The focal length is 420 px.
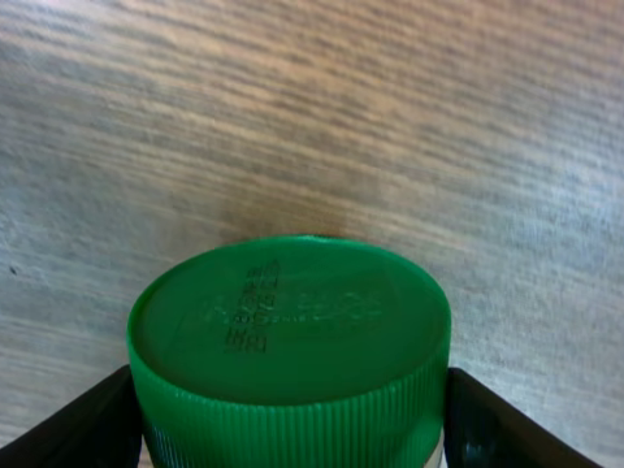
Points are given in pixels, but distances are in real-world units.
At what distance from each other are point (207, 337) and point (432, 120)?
78 millimetres

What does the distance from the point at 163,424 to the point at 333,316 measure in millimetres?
37

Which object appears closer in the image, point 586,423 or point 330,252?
point 330,252

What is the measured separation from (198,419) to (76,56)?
89mm

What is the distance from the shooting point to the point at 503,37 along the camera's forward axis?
104mm

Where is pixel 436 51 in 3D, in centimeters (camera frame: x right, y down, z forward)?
(3.0, -4.5, 10.5)

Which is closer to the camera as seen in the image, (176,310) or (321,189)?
(176,310)

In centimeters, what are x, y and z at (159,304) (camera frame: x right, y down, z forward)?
(-3.3, 1.5, 9.0)

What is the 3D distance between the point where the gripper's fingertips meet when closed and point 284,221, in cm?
4.5

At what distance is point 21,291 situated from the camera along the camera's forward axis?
4.83 inches

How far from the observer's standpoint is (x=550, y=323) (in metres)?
0.137

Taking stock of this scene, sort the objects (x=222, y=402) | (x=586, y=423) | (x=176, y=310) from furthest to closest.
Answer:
(x=586, y=423)
(x=176, y=310)
(x=222, y=402)

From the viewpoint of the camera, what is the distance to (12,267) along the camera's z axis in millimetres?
120

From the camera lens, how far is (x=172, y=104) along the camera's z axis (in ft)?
0.346

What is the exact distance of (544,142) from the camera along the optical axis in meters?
0.115

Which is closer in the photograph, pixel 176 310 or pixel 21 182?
pixel 176 310

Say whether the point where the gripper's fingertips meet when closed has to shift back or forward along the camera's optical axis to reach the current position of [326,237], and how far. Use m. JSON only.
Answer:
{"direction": "forward", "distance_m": 0.026}

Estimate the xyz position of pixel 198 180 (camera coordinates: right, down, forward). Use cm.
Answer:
(-3.1, -1.5, 11.3)

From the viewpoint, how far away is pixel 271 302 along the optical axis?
9.0 centimetres

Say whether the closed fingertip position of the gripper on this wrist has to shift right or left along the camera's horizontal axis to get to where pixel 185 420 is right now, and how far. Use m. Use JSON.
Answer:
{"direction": "left", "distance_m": 0.017}

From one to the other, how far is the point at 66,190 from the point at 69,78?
0.097ft

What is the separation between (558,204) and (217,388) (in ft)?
0.347

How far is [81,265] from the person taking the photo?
0.121 metres

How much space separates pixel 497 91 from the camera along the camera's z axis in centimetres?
10.9

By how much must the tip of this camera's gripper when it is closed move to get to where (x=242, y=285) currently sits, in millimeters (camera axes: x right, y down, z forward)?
(-12, -23, 1)

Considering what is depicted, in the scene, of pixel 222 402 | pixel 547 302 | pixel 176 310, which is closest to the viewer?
pixel 222 402

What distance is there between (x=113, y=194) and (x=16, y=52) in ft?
0.133
